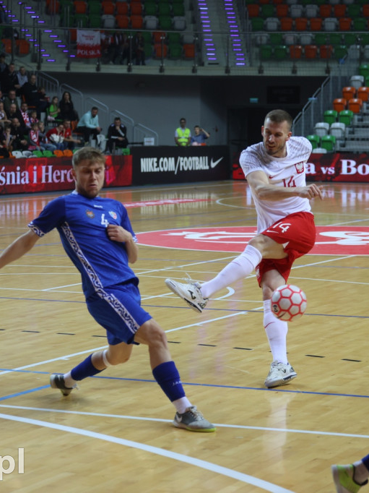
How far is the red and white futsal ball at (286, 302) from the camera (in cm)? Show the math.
Edge pixels: (288, 284), (288, 321)
Actual size ~ 24.2 cm
Size in the image = 321 - 284 = 37 px
Focal length ~ 930 px
Depth = focal length * actual size / size in the image = 930 * 24.2 / 37 = 608.3 cm
